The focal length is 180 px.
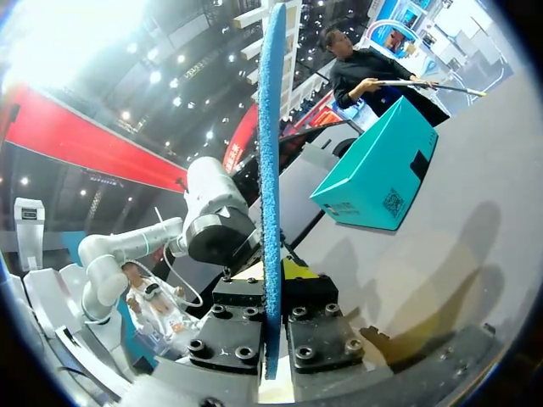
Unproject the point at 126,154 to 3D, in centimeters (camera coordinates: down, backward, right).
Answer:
(-126.7, -406.5, -450.3)

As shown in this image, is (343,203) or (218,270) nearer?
(343,203)

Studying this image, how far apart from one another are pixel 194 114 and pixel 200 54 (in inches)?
85.10

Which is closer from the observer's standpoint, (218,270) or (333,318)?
(333,318)

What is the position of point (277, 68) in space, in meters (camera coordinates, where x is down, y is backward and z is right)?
(-0.057, -0.066, 0.002)

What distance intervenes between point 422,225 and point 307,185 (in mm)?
2416

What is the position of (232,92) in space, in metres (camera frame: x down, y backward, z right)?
(-3.912, -5.908, -1.536)

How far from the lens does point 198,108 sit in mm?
5375

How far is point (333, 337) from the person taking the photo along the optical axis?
5.1 cm

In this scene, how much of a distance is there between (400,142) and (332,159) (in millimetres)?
456

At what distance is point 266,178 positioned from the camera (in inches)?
2.81

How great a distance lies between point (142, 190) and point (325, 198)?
675.4 cm

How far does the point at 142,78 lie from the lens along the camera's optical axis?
132.23 inches

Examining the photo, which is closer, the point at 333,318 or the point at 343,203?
the point at 333,318

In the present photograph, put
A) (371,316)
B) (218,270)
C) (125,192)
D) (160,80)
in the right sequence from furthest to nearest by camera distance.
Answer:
(125,192) > (160,80) > (218,270) > (371,316)

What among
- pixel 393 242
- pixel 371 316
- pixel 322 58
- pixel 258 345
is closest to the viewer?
pixel 258 345

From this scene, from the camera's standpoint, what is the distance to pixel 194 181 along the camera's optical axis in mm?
347

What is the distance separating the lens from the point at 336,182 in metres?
0.65

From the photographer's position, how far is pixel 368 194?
0.936ft

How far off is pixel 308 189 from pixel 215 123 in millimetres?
5334

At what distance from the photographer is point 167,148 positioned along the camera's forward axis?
544.9 centimetres

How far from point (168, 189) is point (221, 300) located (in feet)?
23.70

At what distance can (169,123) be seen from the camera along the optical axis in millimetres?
4930
